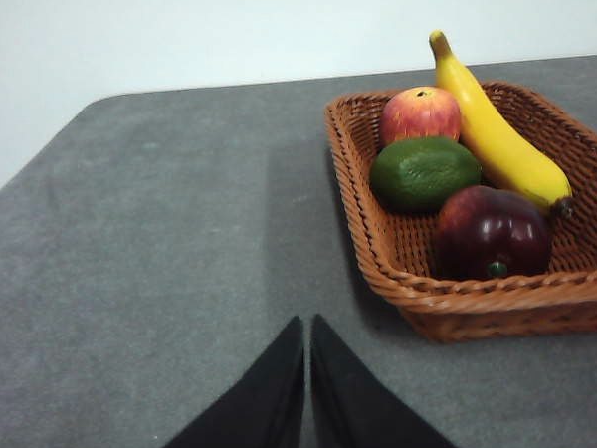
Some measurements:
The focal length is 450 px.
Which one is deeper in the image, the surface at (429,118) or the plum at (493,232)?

The surface at (429,118).

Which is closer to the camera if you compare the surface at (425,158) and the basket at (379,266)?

The basket at (379,266).

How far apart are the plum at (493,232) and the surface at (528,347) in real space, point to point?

6.8 cm.

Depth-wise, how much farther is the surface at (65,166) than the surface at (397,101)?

11.0 cm.

